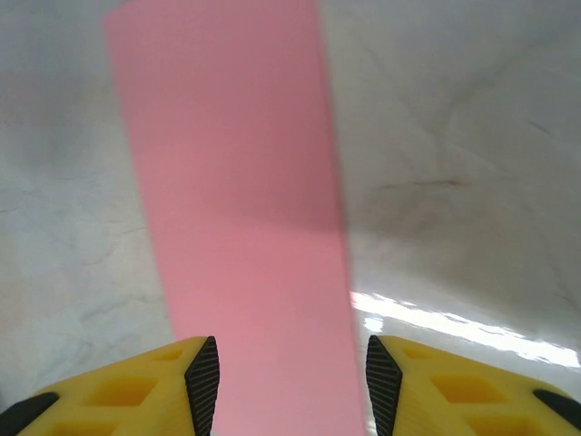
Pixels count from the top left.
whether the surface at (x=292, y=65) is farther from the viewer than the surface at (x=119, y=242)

nope

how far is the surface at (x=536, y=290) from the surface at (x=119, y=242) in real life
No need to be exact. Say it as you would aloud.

one hundred eighty-two millimetres

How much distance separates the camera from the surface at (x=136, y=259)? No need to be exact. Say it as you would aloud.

one hundred eighty-four millimetres

